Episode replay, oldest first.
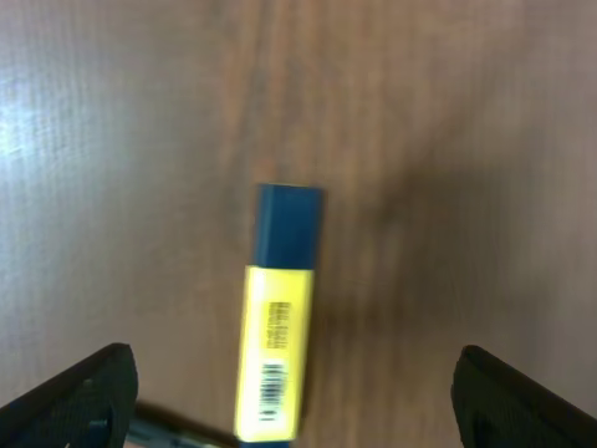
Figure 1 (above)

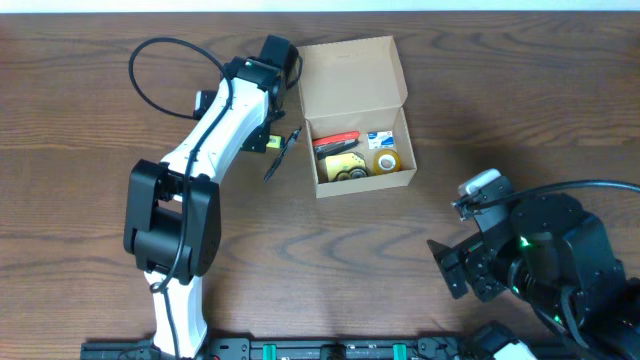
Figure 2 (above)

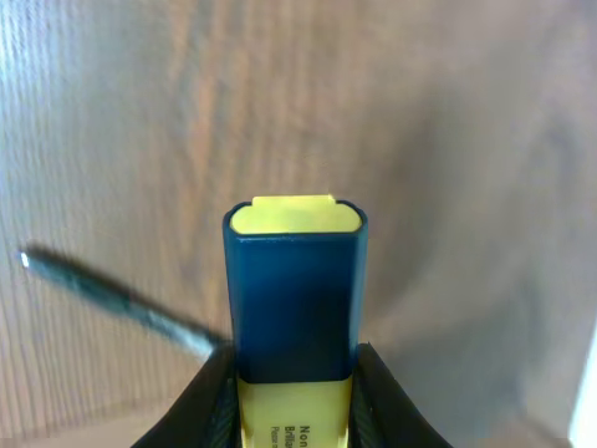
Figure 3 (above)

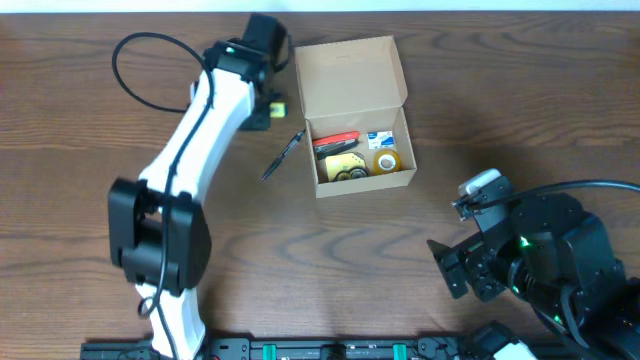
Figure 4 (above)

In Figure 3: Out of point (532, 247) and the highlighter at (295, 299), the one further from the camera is point (532, 247).
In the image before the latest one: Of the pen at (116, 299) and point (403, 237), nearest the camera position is the pen at (116, 299).
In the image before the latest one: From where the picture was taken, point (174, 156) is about 200 millimetres away.
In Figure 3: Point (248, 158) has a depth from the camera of 212 millimetres.
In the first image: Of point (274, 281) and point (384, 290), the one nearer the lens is point (274, 281).
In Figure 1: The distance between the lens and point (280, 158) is 170 millimetres.
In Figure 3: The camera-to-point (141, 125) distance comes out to 191 millimetres.
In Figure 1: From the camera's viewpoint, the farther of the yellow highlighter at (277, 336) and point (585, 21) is point (585, 21).
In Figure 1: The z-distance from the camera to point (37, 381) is 158 millimetres.
